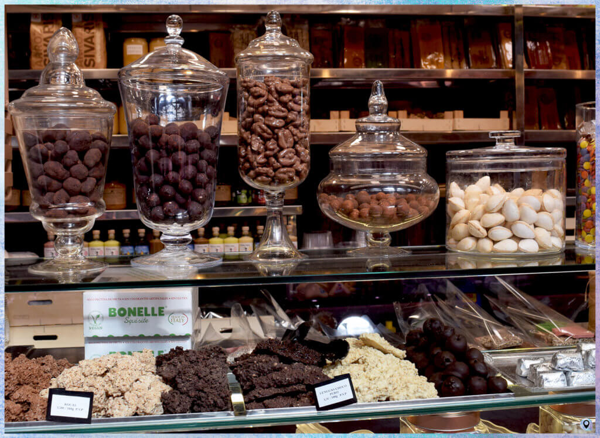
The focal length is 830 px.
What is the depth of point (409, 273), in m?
1.190
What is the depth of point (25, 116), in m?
1.170
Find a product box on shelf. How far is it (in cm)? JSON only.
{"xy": [140, 312], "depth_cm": 126.6}
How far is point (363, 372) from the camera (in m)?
1.248
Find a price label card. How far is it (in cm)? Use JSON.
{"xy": [69, 406], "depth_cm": 112.0}
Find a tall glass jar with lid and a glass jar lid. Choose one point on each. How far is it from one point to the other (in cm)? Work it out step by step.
Tall glass jar with lid: pixel (174, 144), depth ≈ 117.8 cm
Glass jar lid: pixel (505, 150), depth ≈ 133.2 cm
Difference in the image plane ≈ 50.7 cm
Depth difference = 133.2 − 117.8 = 15.4 cm
Total distance = √(difference in the image plane² + depth difference²) = √(50.7² + 15.4²) = 53.0 cm
